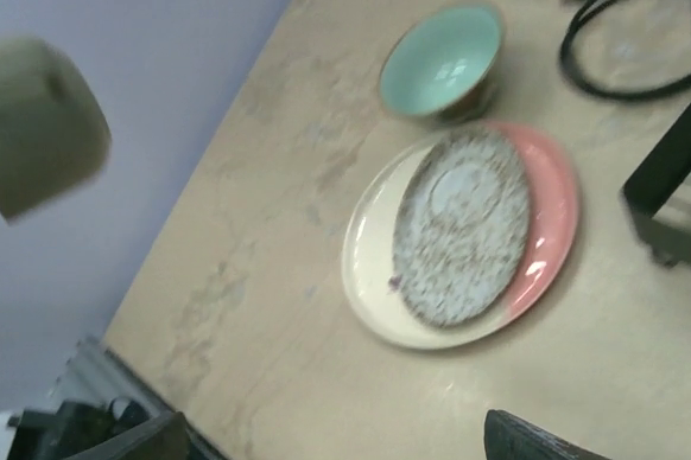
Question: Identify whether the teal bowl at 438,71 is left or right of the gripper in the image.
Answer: Right

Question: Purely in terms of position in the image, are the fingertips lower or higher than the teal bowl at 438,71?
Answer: Lower

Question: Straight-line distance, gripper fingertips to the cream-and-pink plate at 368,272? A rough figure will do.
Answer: 33 centimeters

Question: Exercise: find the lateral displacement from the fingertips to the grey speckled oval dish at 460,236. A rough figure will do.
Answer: Right 10 centimeters

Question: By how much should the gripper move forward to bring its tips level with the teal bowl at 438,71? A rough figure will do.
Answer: 41 centimeters

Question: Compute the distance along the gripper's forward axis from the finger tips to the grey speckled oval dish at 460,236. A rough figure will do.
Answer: 25 centimeters

